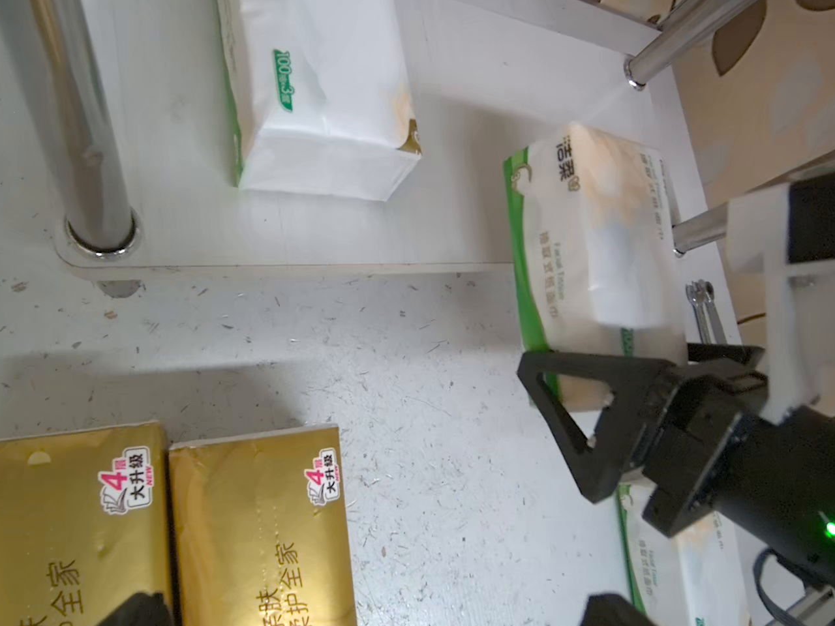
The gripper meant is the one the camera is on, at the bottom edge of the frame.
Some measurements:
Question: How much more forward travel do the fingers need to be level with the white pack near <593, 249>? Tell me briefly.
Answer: Roughly 0.147 meters.

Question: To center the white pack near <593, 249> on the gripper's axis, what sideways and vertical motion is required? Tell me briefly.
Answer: 0.103 meters right and 0.042 meters up, roughly.

